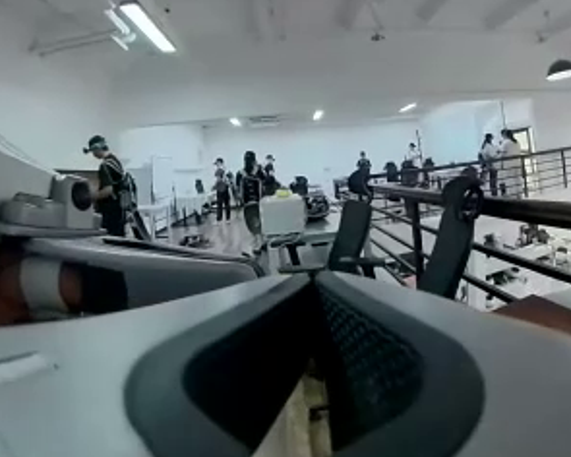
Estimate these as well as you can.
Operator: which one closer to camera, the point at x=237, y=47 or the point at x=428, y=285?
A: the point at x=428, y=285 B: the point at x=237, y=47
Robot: A
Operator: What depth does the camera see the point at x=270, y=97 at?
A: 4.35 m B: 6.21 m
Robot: A
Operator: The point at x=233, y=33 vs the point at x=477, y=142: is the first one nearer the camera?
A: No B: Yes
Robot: B
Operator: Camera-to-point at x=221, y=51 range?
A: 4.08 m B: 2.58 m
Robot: A
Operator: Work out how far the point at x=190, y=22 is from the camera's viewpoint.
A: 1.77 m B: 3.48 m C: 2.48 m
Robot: B
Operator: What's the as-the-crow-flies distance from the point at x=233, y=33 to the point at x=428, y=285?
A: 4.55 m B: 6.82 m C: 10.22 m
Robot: A
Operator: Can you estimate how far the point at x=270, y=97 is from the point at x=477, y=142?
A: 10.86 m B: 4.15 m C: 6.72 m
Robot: B
